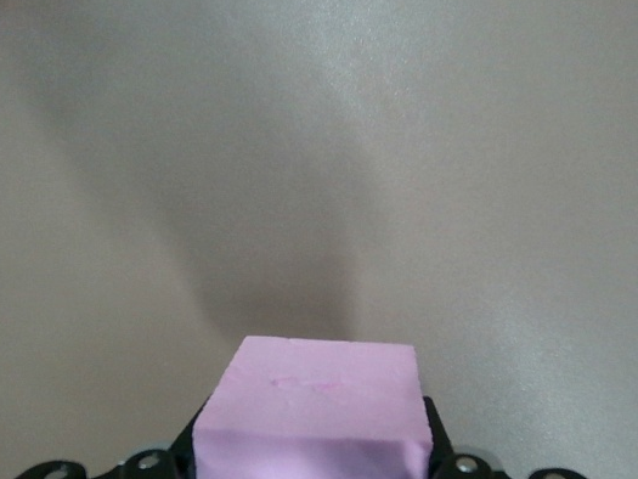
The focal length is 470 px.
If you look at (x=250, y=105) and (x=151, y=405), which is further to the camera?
(x=151, y=405)

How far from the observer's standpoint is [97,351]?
0.26m

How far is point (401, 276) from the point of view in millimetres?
236

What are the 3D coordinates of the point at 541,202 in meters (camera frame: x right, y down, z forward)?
(0.108, -0.018, 0.223)

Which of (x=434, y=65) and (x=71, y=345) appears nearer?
(x=434, y=65)

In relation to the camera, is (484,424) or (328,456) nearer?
(328,456)

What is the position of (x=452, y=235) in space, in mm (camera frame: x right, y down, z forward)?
(66, -2, 230)

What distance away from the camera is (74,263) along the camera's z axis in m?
0.26

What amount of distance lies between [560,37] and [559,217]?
3.30 inches

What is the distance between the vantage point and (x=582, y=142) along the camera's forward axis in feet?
0.71

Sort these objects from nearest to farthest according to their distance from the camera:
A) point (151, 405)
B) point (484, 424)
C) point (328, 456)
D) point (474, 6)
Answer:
point (328, 456), point (474, 6), point (484, 424), point (151, 405)

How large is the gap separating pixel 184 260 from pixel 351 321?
0.305 ft

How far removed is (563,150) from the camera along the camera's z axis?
0.718 ft

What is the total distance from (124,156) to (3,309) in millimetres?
111

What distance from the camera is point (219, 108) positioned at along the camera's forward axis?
239 mm

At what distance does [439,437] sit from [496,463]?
5.62 inches

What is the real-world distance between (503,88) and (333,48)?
8.3cm

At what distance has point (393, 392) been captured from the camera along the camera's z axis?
0.441 feet

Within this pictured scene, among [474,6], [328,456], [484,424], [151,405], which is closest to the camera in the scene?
[328,456]

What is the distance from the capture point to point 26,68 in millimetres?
250

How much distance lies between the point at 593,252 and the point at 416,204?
9.0 cm

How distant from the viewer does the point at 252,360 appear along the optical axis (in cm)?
15.3

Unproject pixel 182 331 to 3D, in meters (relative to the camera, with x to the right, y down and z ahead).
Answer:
(-0.072, 0.049, 0.255)
